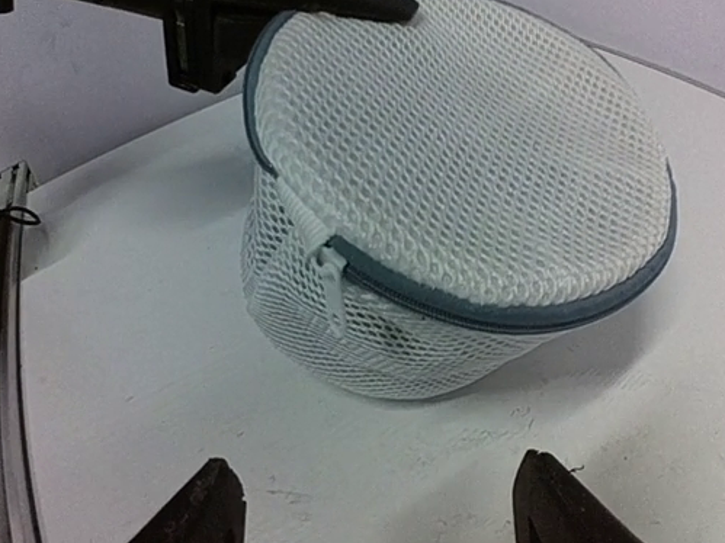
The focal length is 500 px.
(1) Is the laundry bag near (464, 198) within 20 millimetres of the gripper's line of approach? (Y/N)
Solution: N
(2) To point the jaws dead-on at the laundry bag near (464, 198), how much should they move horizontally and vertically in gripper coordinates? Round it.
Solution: 3 centimetres to the right / 3 centimetres up
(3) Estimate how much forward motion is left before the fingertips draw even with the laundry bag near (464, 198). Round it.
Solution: 7 centimetres
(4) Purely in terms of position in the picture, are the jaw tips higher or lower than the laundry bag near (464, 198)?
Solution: lower
